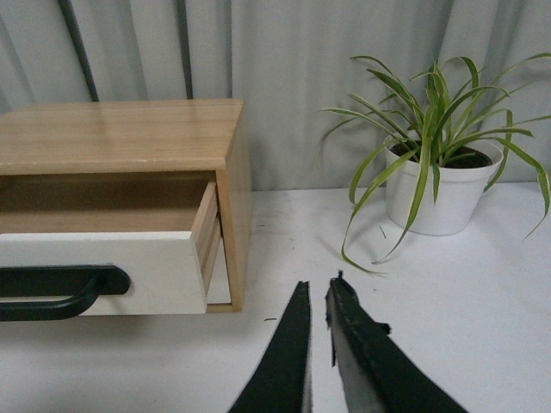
### Give me the depth of point column 243, row 307. [m]
Roughly 0.450 m.

### Any idea how far point column 243, row 307 is from point column 306, row 190? [m]
Roughly 0.345 m.

### If I drew a straight line from point column 454, row 315 to point column 54, row 305, how long would it be? [m]
Roughly 0.435 m.

### What distance separates point column 306, row 190 from the camera? [m]
Roughly 0.731 m.

### Tell me how far it is between point column 280, row 251 and point column 174, row 88. [m]
Roughly 0.328 m.

### Tell me the distance from the camera to point column 174, row 88. [m]
Roughly 0.578 m.

### What's the distance from my viewpoint to point column 454, row 315? [m]
Roughly 0.435 m.

### What's the z-distance of point column 467, row 123 from the camera? [m]
Roughly 0.564 m.

